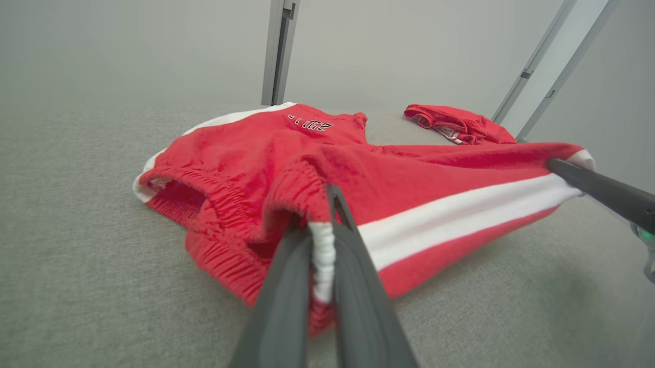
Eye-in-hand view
Which has more distance from the camera: the spot at pixel (547, 185) or the spot at pixel (536, 233)?
The spot at pixel (536, 233).
How much distance separates the camera from the spot at pixel (554, 15)?
Approximately 88.6 centimetres.
Estimate depth: the spot at pixel (568, 166).
Approximately 19.6 centimetres.
Depth comparison between the spot at pixel (549, 113) and the spot at pixel (183, 322): which is farther?
The spot at pixel (549, 113).
Distance between the spot at pixel (536, 233) and the spot at pixel (183, 322) please
Approximately 36.1 centimetres.
Based on this photo, what's the distance between the spot at pixel (549, 113) and the spot at pixel (575, 351)?
Approximately 121.7 centimetres.
What's the camera's distance to the spot at pixel (575, 351)?
Approximately 18.2 centimetres.
